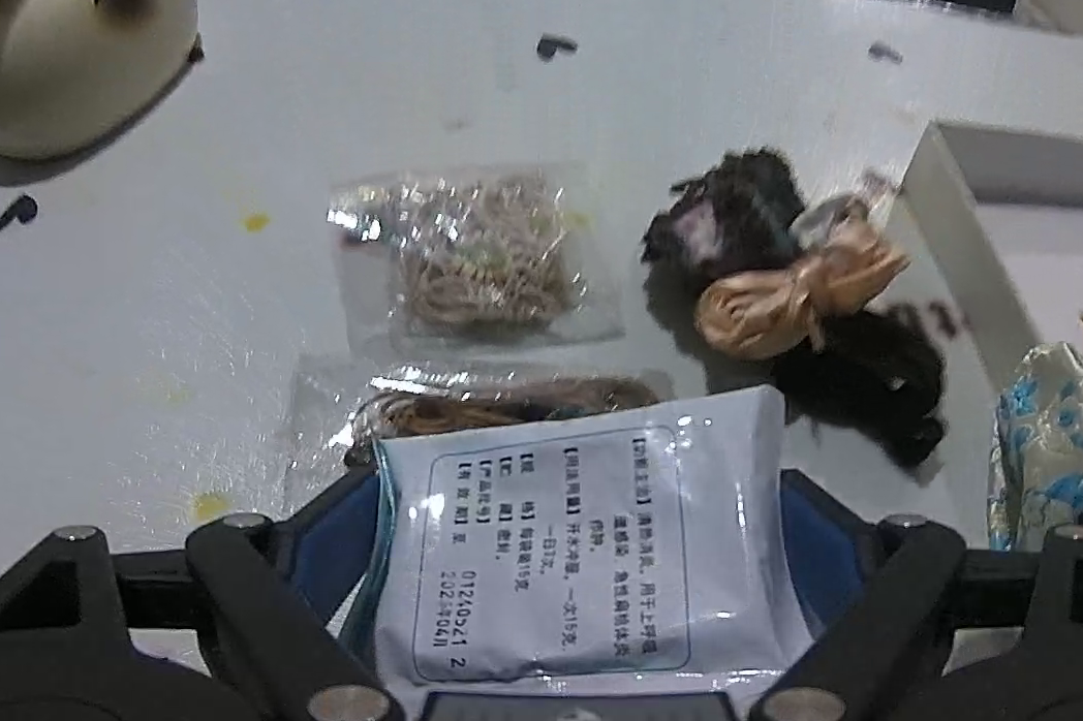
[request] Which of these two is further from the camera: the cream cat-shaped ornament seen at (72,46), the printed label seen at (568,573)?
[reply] The cream cat-shaped ornament
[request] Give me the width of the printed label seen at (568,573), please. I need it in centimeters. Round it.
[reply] Roughly 5 cm
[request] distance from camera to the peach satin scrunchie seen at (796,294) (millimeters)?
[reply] Roughly 302 mm
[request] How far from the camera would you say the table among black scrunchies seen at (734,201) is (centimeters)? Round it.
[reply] Roughly 34 cm
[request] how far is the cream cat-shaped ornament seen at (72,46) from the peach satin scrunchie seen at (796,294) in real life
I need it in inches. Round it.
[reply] Roughly 16 in
